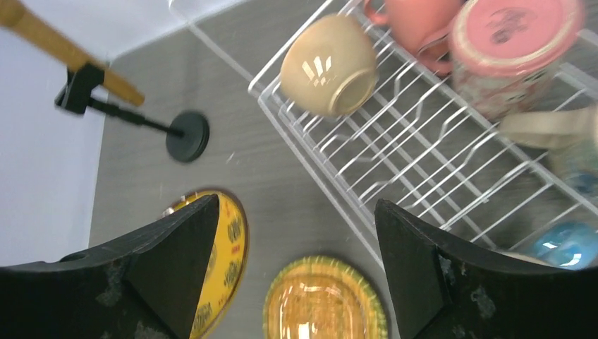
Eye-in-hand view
* **the yellow plate at column 322, row 305 left or right of hand:** right
* **end effector lateral offset to the cream mug at column 561, row 132 (cm; count right as positive):** 19.4
* **left/right shift for the pink mug at column 418, row 19 (cm; use signs: + is right):** 12.2
* **forward reach from the gripper tips to the yellow plate at column 322, row 305 (cm):** 4.0
* **the beige bowl at column 328, row 77 fingertip range (cm):** 19.5
